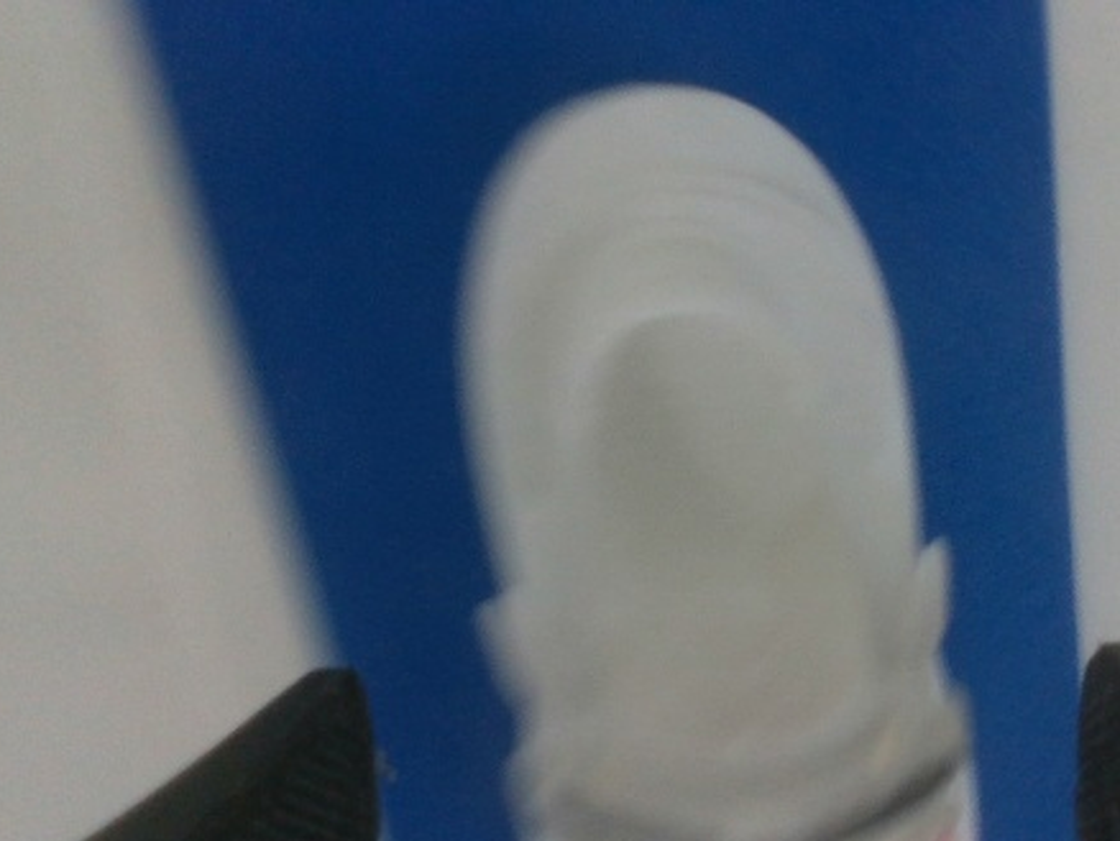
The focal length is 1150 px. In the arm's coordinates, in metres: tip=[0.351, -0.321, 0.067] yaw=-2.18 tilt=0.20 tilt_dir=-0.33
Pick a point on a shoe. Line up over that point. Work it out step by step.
Shoe: pixel (696, 512)
Spot straight below the gripper: (749, 621)
Error right in the image ≈ -0.007 m
Error up in the image ≈ 0.016 m
Image right, in the arm's axes = (cos(yaw), sin(yaw)) = (cos(-2.18), sin(-2.18)) = (-0.572, -0.820)
Image up, in the arm's axes = (-sin(yaw), cos(yaw)) = (0.820, -0.572)
Move = error right * image right + error up * image up = -0.007 * (-0.572, -0.820) + 0.016 * (0.820, -0.572) = (0.017, -0.003) m
Goal = tip + move = (0.351, -0.321) + (0.017, -0.003) = (0.368, -0.324) m
Distance to move = sqrt(0.017^2 + (-0.003)^2) = 0.017 m
Lined up already (within 0.02 m)? 0.017 < 0.02, so yes
